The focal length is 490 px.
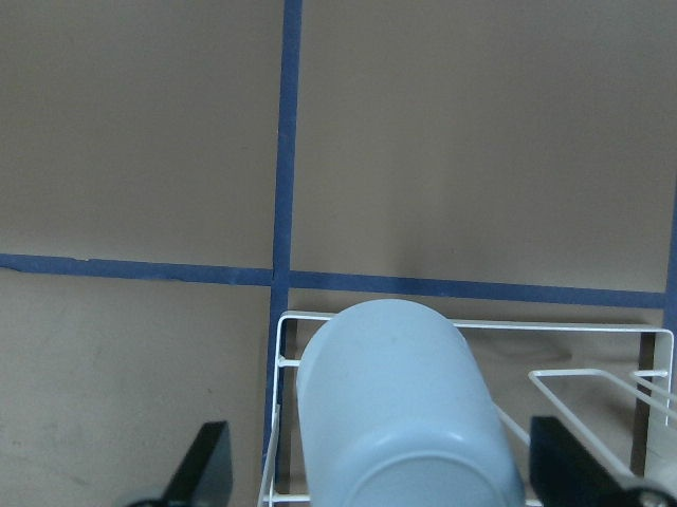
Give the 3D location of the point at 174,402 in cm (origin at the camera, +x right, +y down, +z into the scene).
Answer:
(-9.5, 8.5, 28.1)

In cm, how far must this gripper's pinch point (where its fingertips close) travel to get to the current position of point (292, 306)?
13.1

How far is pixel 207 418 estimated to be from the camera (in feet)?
0.927

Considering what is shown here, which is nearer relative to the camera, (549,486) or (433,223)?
(549,486)

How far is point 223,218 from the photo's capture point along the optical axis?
0.910ft

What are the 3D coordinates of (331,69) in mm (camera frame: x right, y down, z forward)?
(-5, -104, 276)

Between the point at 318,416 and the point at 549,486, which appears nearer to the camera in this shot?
the point at 549,486

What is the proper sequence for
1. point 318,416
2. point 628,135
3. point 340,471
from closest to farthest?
point 340,471, point 318,416, point 628,135

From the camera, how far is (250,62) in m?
0.274

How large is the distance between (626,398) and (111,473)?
0.306 m

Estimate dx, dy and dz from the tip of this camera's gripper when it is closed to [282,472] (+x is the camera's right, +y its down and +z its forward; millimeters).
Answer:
(-45, 70, 126)

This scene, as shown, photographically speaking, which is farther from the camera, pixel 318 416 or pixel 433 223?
pixel 433 223

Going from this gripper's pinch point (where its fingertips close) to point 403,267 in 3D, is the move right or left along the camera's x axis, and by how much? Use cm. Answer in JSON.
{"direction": "right", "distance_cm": 2.5}

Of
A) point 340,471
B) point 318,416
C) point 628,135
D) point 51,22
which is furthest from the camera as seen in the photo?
point 628,135

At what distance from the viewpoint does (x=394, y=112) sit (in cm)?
27.9

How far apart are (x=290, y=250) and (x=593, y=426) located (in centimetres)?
21.0

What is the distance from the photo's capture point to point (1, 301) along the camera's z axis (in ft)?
0.896

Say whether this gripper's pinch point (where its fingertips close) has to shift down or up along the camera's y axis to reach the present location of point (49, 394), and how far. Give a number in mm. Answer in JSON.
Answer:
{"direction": "down", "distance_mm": 22}

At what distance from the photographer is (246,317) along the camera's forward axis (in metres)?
0.281

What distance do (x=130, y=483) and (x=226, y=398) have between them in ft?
0.243

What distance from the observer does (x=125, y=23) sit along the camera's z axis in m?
0.269

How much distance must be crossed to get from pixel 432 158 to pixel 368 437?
0.192m

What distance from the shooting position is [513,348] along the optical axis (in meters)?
0.290

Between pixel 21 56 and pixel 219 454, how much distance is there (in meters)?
0.254

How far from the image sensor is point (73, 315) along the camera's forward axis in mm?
275

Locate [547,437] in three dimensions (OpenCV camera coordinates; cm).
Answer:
(5.6, 5.0, 13.2)

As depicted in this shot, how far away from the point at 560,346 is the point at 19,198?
32.0 cm
